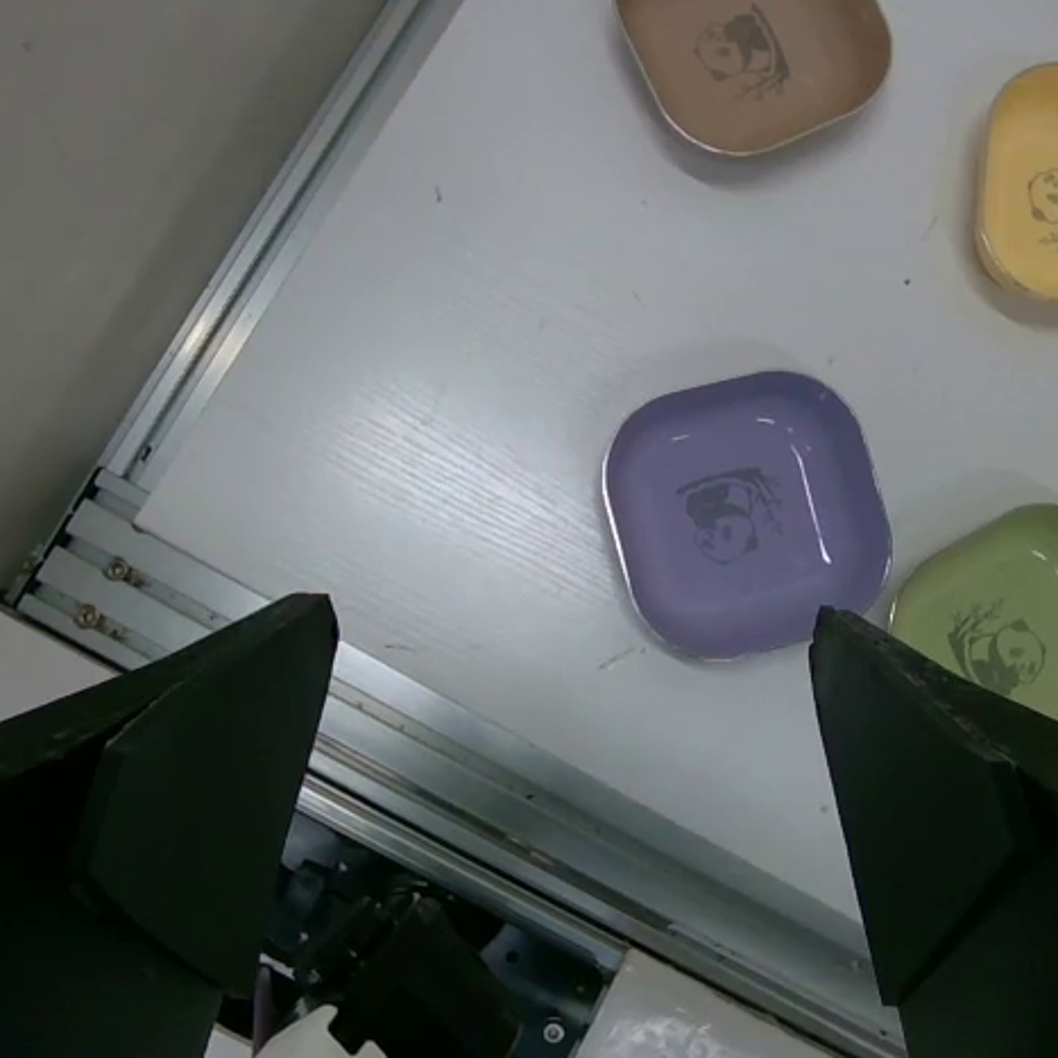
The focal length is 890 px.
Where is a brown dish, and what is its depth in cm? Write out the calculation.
Pixel: (755, 60)
Edges: (640, 63), (889, 63)
Size in pixels = 889 - 640 = 249 px
True size ≈ 14.5 cm
Distance from the camera = focal length · true size / size in pixels = 890 · 14.5 / 249 = 51.8 cm
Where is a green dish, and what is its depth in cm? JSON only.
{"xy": [1034, 606], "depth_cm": 50.6}
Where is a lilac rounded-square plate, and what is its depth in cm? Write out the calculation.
Pixel: (741, 492)
Edges: (713, 385), (781, 643)
Size in pixels = √((781 - 713)² + (643 - 385)²) = 267 px
True size ≈ 14.9 cm
Distance from the camera = focal length · true size / size in pixels = 890 · 14.9 / 267 = 49.7 cm
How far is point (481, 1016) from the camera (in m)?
0.34
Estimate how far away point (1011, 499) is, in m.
0.51
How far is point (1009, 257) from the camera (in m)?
0.52
